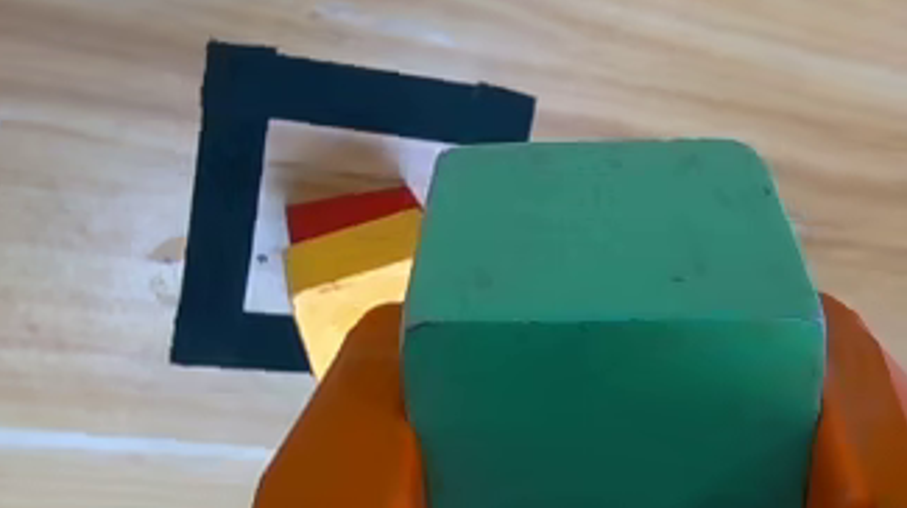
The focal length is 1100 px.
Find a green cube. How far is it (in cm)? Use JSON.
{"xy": [609, 319], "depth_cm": 10.6}
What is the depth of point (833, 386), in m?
0.116
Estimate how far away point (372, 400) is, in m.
0.116
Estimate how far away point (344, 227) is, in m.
0.335
